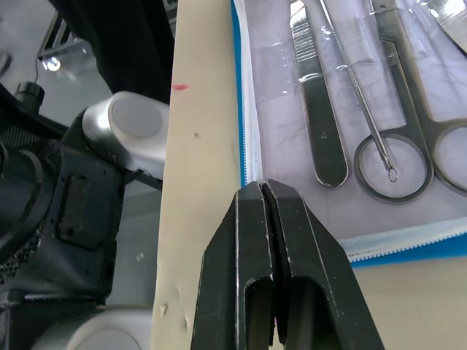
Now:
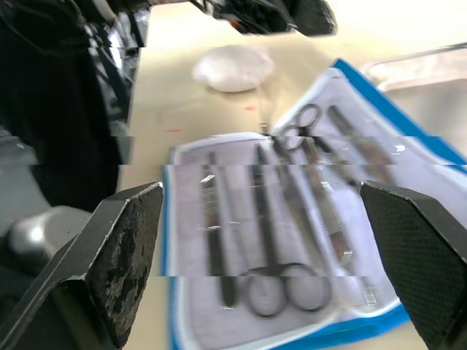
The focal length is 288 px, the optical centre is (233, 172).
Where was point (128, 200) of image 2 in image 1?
on the gripper
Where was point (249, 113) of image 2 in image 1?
out of view
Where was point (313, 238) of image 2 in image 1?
out of view
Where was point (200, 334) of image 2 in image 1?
hidden
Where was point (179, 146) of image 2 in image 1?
out of view
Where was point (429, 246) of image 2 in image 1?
on the gripper
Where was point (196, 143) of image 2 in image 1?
out of view
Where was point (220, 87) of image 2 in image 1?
out of view
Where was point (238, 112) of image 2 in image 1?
out of view
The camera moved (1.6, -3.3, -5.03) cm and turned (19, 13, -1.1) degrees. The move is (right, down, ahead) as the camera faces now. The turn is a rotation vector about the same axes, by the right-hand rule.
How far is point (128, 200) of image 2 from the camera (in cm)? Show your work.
In image 1: it moves with the camera, so can't triangulate
Estimated depth ≈ 7.2 cm
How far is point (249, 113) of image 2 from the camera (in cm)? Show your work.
In image 1: out of view, so can't triangulate
Estimated depth ≈ 29.5 cm
